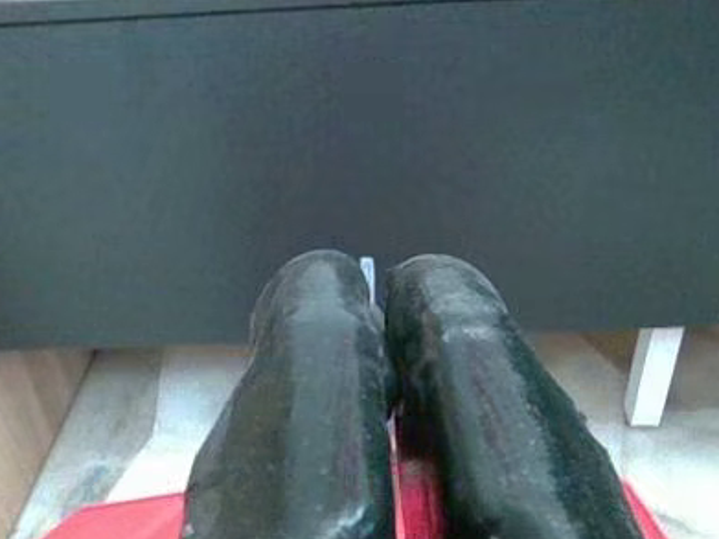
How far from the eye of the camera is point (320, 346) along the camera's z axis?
0.222 ft

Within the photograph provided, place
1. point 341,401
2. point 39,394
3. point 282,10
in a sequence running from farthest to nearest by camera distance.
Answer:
point 39,394 > point 282,10 > point 341,401

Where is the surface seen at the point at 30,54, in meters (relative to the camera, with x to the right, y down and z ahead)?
(-0.266, -0.173, 0.598)

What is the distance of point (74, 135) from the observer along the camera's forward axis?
629 mm

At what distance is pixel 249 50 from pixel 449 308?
57.0 cm

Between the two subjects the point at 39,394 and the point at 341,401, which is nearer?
the point at 341,401

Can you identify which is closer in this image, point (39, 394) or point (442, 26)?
point (442, 26)

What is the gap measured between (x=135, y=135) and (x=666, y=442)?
76.4 centimetres

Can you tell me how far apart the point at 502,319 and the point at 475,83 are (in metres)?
0.575

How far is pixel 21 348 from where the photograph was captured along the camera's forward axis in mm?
729

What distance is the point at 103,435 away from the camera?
3.254 ft

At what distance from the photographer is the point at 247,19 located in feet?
1.955

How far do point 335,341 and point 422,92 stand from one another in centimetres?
57.8

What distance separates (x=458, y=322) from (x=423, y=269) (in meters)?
0.017

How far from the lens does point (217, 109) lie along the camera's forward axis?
2.047 ft

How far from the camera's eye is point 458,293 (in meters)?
0.079

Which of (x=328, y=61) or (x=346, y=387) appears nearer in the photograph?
(x=346, y=387)

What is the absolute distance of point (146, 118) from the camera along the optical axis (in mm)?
626

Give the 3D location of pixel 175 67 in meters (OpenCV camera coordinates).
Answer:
(-0.152, -0.165, 0.610)

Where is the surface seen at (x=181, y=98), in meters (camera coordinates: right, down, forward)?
(-0.150, -0.142, 0.620)

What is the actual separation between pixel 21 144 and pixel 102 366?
577mm

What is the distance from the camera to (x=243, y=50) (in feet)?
1.990

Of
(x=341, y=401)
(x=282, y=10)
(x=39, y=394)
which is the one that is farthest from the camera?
(x=39, y=394)
